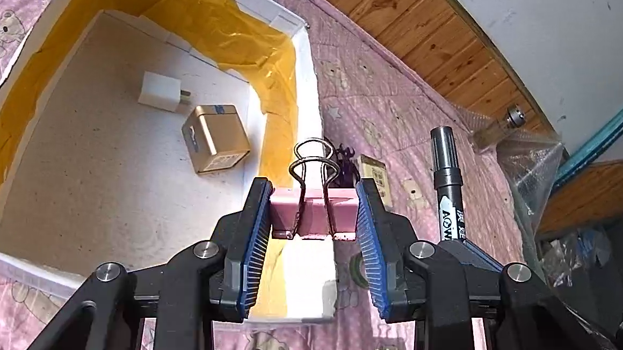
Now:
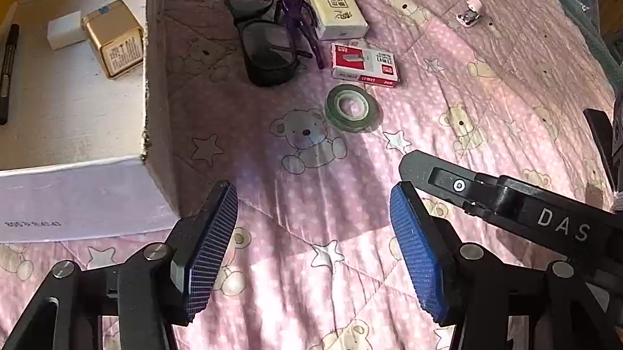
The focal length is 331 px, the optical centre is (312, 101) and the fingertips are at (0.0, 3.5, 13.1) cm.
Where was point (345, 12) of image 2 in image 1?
[382, 191]
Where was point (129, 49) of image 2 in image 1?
[228, 160]
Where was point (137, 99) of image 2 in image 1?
[216, 207]
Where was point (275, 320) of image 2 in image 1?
out of view
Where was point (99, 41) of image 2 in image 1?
[214, 145]
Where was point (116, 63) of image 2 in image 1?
[212, 165]
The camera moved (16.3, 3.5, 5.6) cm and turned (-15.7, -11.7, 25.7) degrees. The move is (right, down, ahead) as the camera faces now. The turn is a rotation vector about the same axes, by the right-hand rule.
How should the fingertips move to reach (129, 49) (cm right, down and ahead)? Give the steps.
Match in image 1: (228, 160)
Lens distortion: too large to triangulate
Depth: about 26.5 cm
Right of the camera: about -16.7 cm
Down from the camera: about -4.7 cm
Offset = (right, down, depth) - fingertips = (-16.7, -4.7, 26.5) - (0.0, 3.5, 13.1) = (-16.7, -8.2, 13.4) cm
Between the fingers? no
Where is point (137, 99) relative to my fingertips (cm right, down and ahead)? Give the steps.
Match in image 1: (216, 207)
Lens distortion: too large to triangulate
Depth: about 26.8 cm
Right of the camera: about -15.8 cm
Down from the camera: about -0.2 cm
Offset = (right, down, depth) - fingertips = (-15.8, -0.2, 26.8) - (0.0, 3.5, 13.1) = (-15.8, -3.7, 13.7) cm
Between the fingers? no
